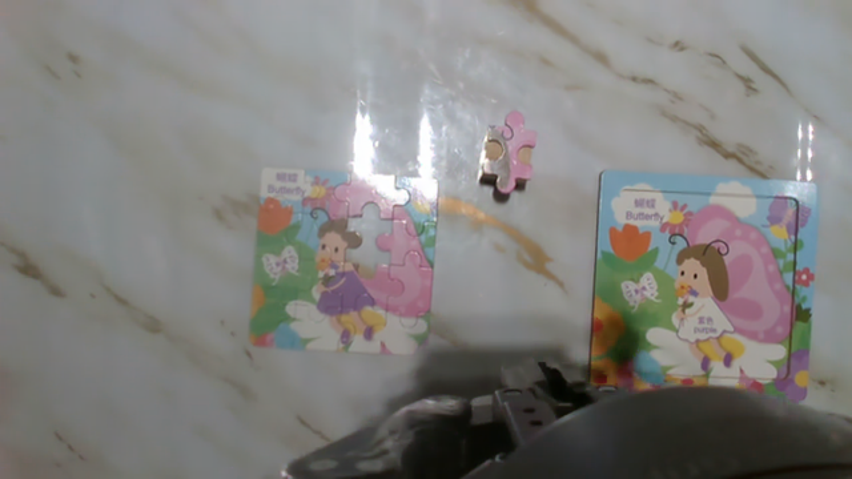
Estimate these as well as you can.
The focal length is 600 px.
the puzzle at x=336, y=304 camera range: 41 centimetres
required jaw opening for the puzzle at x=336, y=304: 12 centimetres
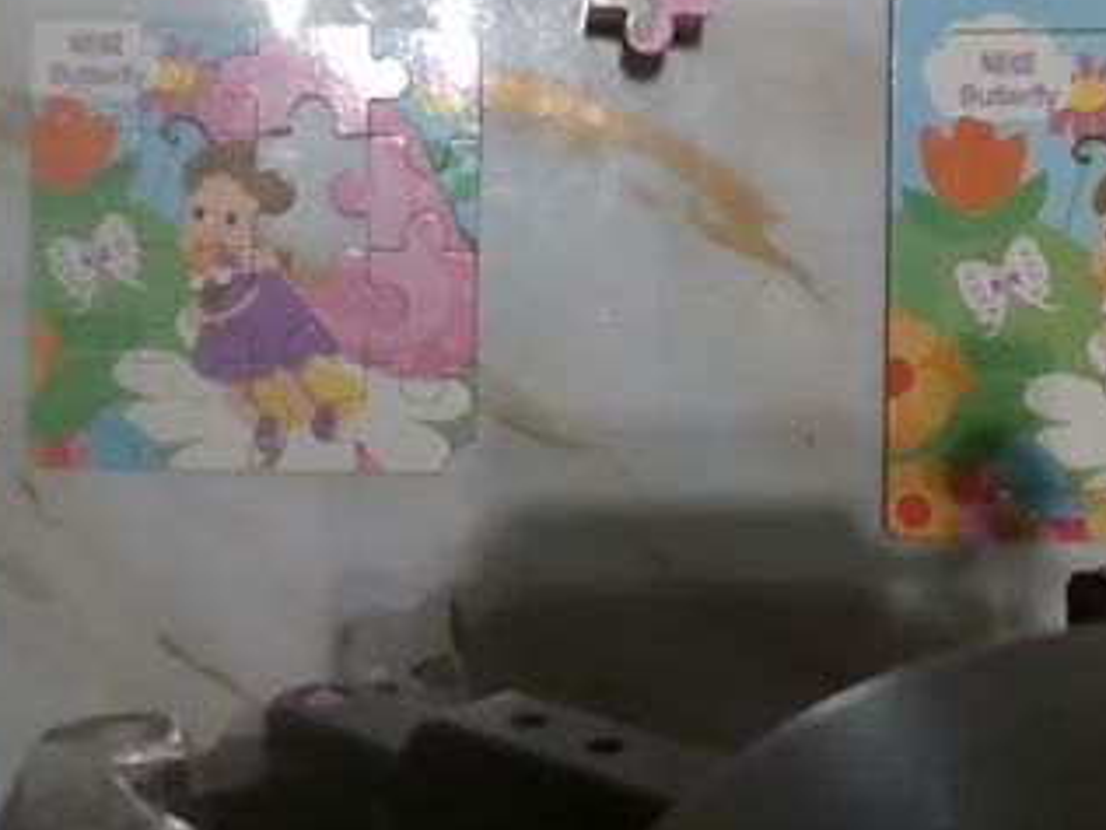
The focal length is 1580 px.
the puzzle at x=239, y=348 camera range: 43 centimetres
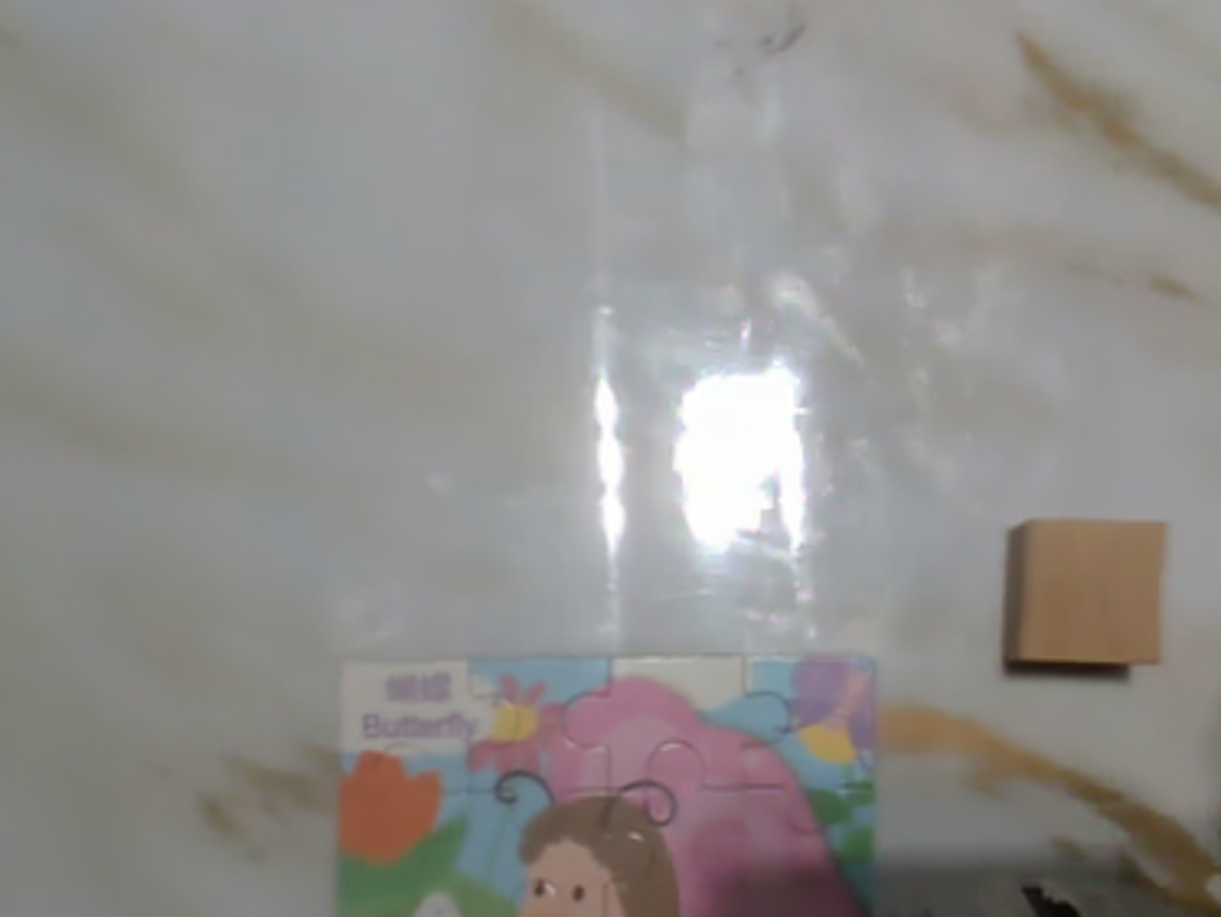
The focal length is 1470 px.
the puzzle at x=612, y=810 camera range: 33 centimetres
